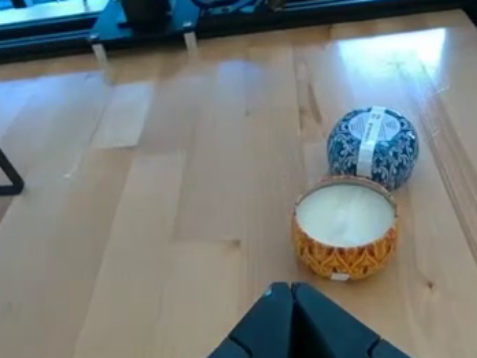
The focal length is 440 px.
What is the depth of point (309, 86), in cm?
41.1
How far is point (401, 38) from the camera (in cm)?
44.9
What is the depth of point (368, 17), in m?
0.485
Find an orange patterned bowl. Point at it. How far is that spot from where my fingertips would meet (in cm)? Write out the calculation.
Where the fingertips would meet: pixel (287, 302), depth ≈ 11.0 cm
Orange patterned bowl: pixel (343, 224), depth ≈ 25.2 cm
Ahead = object depth − fingertip depth = 25.2 − 11.0 = 14.2 cm
Right of the fingertips ≈ 4.5 cm
Down from the fingertips ≈ -1.9 cm
Distance = √(ahead² + right² + down²) = √(14.2² + 4.5² + (-1.9)²) = 15.0 cm
